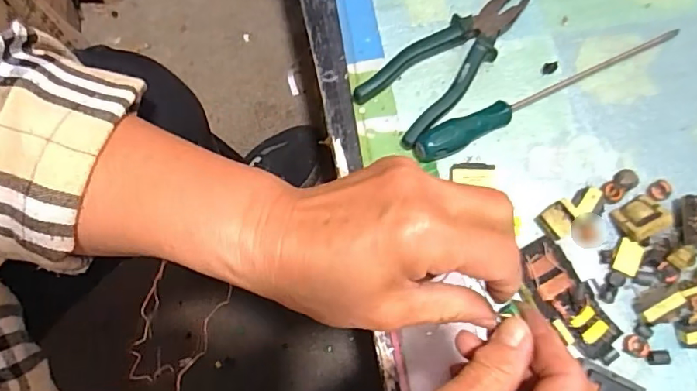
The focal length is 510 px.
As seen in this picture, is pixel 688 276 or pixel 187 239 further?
pixel 688 276

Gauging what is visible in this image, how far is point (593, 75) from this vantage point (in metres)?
0.502

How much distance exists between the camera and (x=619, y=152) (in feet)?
1.583

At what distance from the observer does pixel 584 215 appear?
0.456m

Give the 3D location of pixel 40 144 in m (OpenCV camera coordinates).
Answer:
(-0.142, -0.023, 0.243)

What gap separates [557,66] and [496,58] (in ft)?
0.195

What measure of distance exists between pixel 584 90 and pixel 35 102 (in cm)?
45.8

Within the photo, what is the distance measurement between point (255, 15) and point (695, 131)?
26.37 inches

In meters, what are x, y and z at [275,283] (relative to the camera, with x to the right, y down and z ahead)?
(-0.033, 0.040, 0.232)

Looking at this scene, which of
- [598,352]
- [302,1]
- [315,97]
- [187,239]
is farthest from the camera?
[315,97]

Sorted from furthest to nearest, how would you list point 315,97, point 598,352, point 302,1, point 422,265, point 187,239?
point 315,97 → point 302,1 → point 598,352 → point 187,239 → point 422,265

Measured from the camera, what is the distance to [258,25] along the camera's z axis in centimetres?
87.0

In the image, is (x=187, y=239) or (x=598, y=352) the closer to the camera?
(x=187, y=239)

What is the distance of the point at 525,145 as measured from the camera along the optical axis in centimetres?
48.7

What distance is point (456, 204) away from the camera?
0.226m

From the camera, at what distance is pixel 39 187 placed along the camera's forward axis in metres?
0.240

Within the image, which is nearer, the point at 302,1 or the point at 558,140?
the point at 558,140

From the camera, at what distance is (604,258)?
454 mm

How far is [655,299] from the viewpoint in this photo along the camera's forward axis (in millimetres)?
436

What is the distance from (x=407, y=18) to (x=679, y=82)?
27.7 centimetres

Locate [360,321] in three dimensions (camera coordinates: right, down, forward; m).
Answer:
(0.005, 0.057, 0.232)

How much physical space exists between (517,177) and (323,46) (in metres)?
0.239

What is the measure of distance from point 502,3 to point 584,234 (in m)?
0.241
